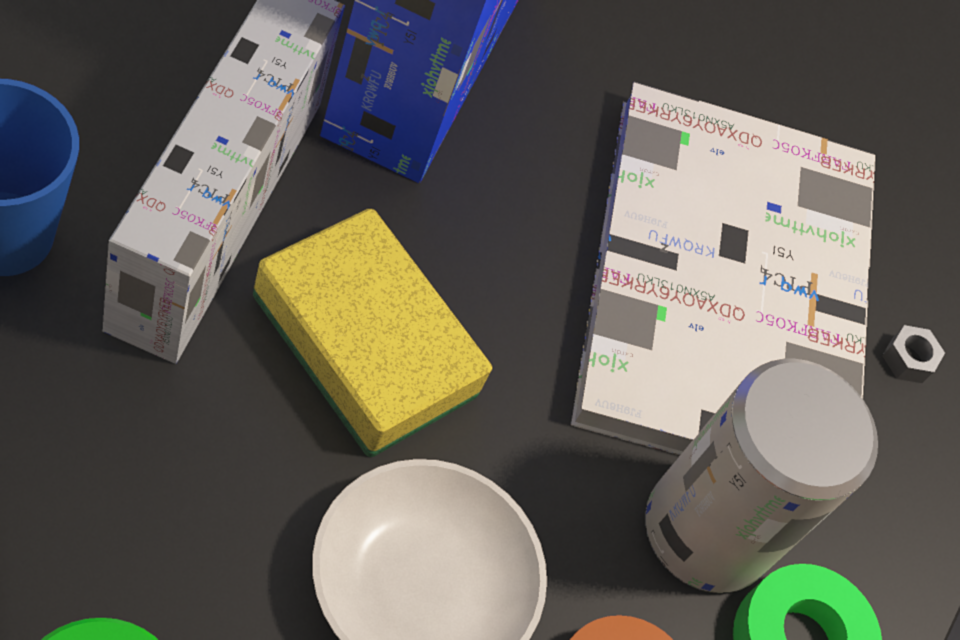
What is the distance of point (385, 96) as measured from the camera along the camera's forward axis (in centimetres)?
78.5

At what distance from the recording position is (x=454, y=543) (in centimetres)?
73.1

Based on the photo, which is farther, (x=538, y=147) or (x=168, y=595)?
(x=538, y=147)

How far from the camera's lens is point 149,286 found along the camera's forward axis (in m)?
0.696

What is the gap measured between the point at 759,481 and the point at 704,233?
0.210 m

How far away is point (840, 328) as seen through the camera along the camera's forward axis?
82.6cm

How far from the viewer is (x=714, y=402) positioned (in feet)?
2.575

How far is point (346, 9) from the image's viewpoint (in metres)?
0.877

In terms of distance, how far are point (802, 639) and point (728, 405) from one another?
0.148 m

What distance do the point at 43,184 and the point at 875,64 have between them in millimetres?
498

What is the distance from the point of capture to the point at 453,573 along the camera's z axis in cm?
72.4

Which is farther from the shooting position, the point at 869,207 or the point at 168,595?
the point at 869,207

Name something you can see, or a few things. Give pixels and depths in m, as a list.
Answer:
- nut (920, 346): 0.849 m
- can (761, 475): 0.655 m

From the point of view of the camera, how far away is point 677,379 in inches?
30.96

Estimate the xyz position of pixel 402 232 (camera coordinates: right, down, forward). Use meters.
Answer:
(-0.040, -0.045, 0.814)

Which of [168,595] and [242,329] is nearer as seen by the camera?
[168,595]

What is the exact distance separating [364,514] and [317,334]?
0.087 m

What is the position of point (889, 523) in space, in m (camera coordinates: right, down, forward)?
(0.207, 0.103, 0.797)
